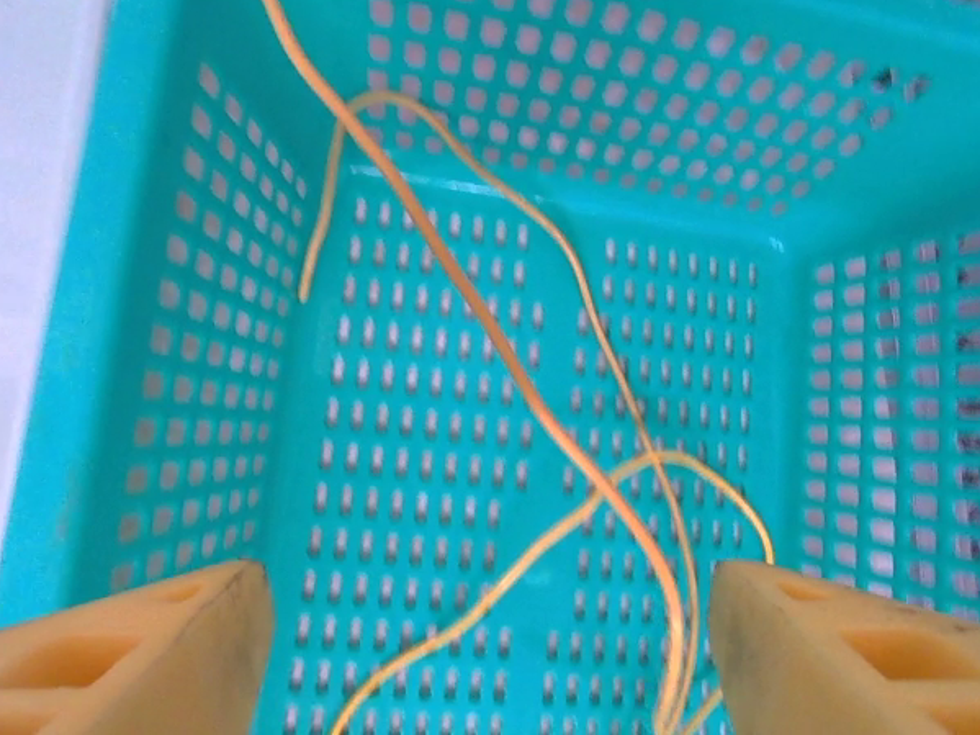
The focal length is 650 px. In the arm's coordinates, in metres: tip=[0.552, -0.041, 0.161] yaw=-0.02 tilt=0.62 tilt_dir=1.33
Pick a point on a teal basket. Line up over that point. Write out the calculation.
Teal basket: at (761, 136)
Spot straight below the gripper: (425, 507)
Offset right in the image ≈ 0.108 m
Offset up in the image ≈ 0.124 m
Image right, in the arm's axes = (cos(yaw), sin(yaw)) = (cos(-0.02), sin(-0.02)) = (1.000, -0.020)
Image up, in the arm's axes = (-sin(yaw), cos(yaw)) = (0.020, 1.000)
Move = offset right × image right + offset up × image up = 0.108 × (1.000, -0.020) + 0.124 × (0.020, 1.000) = (0.110, 0.122) m
Target = tip + move = (0.552, -0.041) + (0.110, 0.122) = (0.662, 0.081) m
Distance to move = √(0.110² + 0.122²) = 0.164 m
Lined up already (within 0.02 m)? 0.164 ≥ 0.02, so no
